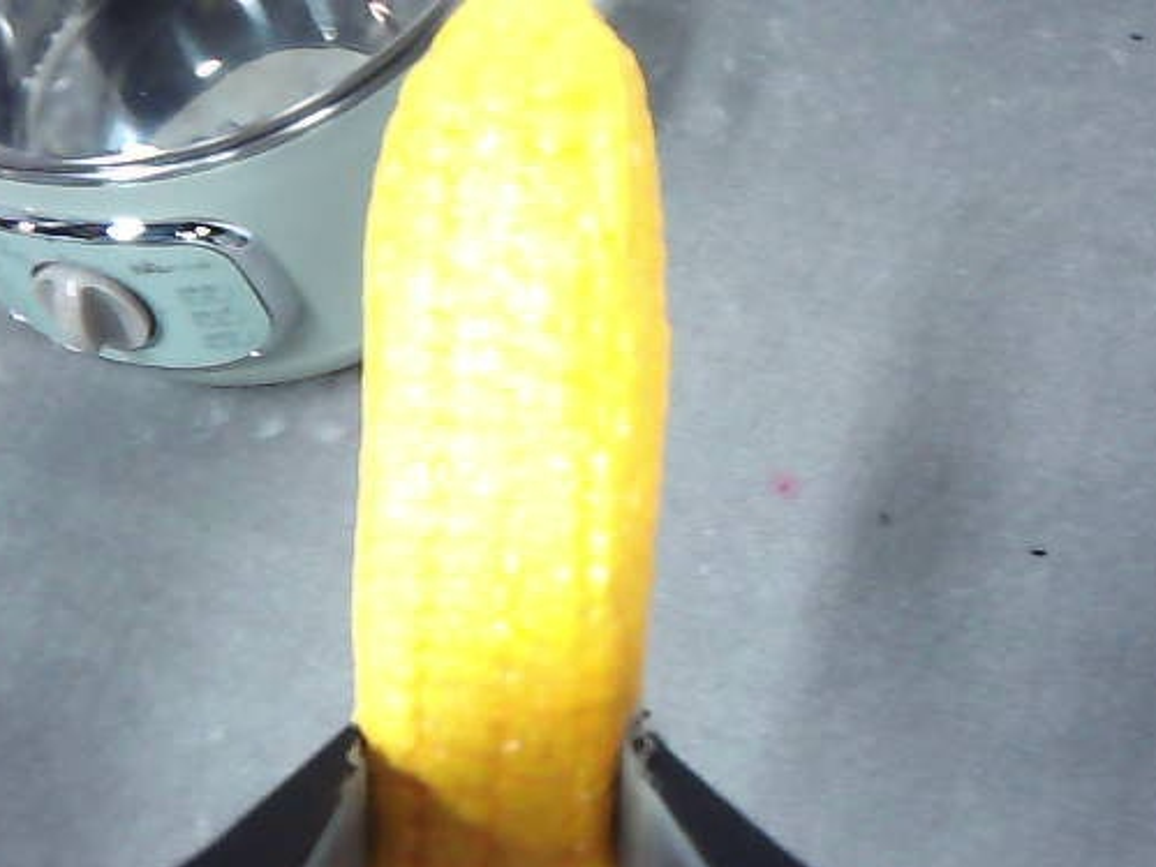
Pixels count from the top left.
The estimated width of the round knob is 3 centimetres.
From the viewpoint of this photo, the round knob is 34 centimetres away.
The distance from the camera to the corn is 11 centimetres.
